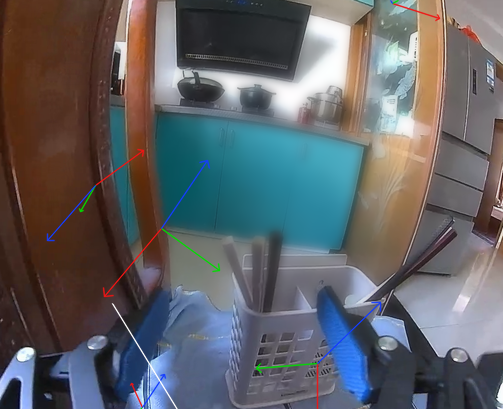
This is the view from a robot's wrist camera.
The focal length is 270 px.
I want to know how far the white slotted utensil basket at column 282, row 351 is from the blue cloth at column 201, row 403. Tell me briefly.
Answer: approx 119 millimetres
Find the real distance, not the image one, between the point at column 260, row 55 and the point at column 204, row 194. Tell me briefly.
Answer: Roughly 1079 millimetres in a straight line.
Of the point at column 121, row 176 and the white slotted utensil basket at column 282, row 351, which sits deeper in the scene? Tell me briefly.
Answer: That's the point at column 121, row 176.
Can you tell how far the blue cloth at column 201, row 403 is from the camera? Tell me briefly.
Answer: Close to 225 millimetres.
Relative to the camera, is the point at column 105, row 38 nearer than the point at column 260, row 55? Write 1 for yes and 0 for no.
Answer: 1
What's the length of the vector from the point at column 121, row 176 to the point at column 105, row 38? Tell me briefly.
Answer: approx 1035 millimetres
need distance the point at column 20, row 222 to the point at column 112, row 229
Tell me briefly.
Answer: approx 104 millimetres
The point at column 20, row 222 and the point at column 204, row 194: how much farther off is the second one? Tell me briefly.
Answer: 1477 millimetres.
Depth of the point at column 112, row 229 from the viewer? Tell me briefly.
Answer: Approximately 196 millimetres.
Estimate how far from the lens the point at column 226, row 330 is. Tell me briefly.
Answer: 345 millimetres.
